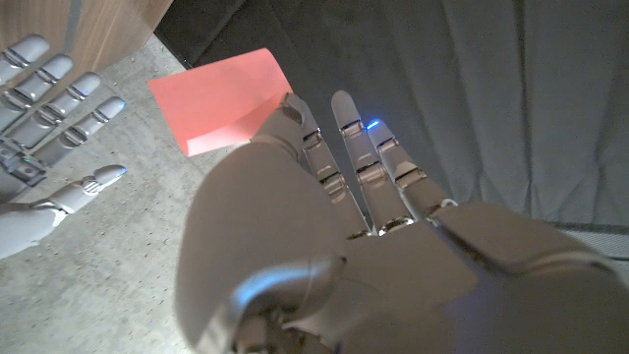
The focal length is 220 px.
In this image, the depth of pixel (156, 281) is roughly 65.5cm.
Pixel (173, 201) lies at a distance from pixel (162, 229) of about 8.5cm.
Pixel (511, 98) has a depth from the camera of 40.9cm.
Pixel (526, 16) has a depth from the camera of 32.6cm.
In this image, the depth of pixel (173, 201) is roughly 70.3cm.
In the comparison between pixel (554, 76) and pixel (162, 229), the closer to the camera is pixel (554, 76).
